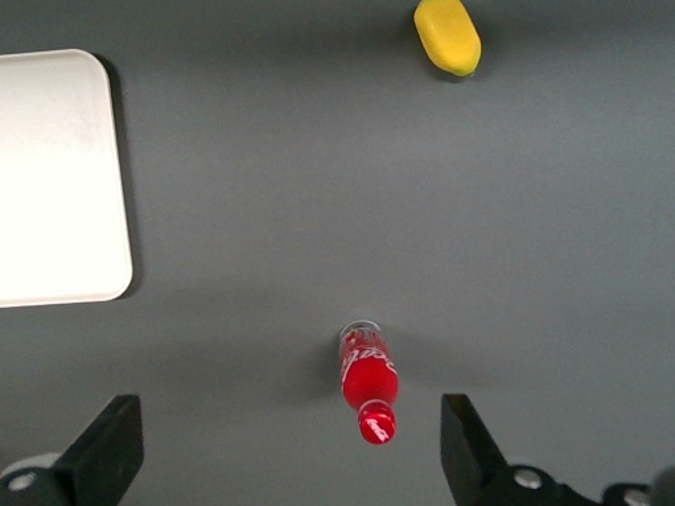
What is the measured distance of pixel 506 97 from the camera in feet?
1.734

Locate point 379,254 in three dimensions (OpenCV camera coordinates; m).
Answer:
(0.045, 0.001, 0.555)

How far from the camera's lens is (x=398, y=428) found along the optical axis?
1.944 feet

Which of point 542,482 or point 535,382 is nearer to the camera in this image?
point 542,482

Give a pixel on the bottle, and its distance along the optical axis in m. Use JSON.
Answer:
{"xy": [367, 382], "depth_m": 0.434}

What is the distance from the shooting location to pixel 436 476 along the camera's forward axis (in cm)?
60.4

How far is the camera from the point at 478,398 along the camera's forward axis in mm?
588

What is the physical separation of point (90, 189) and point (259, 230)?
0.188 metres

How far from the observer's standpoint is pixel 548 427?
0.596 m

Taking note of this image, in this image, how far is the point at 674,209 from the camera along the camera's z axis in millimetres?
553

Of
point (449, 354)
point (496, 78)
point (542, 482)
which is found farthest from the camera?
point (449, 354)

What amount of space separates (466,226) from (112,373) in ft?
1.404

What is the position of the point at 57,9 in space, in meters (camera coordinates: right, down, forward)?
(-0.291, -0.252, 0.502)

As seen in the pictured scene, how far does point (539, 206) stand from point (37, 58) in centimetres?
55.4

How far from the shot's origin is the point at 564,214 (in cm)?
55.2

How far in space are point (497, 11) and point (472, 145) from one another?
0.138 meters

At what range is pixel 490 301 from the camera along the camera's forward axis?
1.862ft

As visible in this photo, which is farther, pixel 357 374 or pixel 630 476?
pixel 630 476
